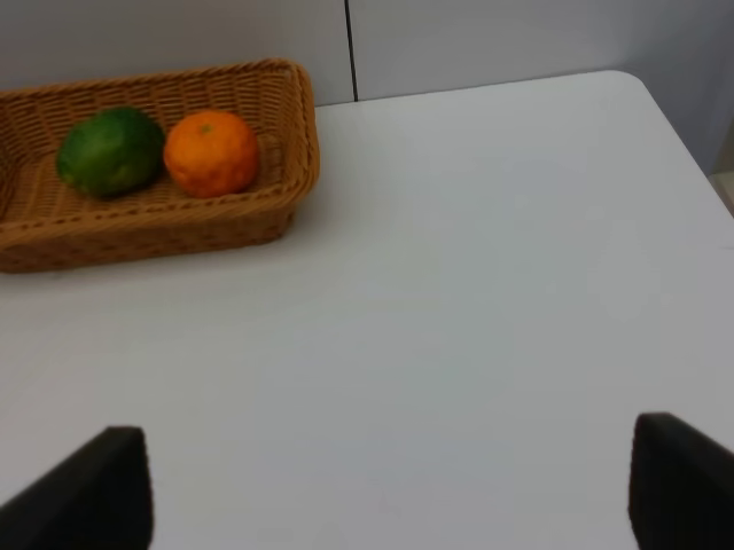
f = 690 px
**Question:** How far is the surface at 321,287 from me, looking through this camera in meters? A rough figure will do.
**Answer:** 0.52m.

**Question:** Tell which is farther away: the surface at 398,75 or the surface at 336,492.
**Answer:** The surface at 398,75.

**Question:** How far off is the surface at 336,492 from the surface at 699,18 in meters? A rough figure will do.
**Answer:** 0.56m.

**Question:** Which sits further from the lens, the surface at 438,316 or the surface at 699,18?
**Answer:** The surface at 699,18.

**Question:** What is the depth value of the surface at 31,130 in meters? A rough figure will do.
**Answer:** 0.64m.

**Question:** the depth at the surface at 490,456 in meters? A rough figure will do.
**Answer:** 0.41m.

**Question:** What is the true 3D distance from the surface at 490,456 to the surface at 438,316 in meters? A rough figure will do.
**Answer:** 0.11m.

